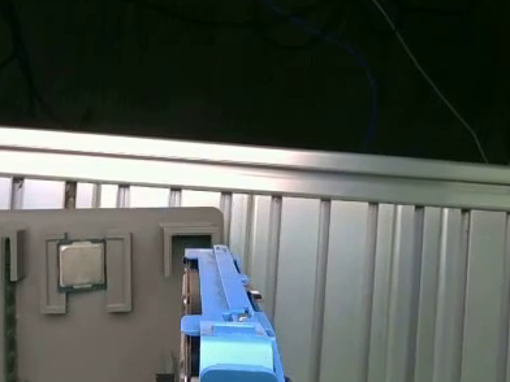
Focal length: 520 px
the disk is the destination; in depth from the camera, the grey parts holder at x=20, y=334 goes closer
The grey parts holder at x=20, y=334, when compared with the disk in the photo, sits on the left.
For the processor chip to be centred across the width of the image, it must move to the right.
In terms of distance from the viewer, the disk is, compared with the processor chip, closer.
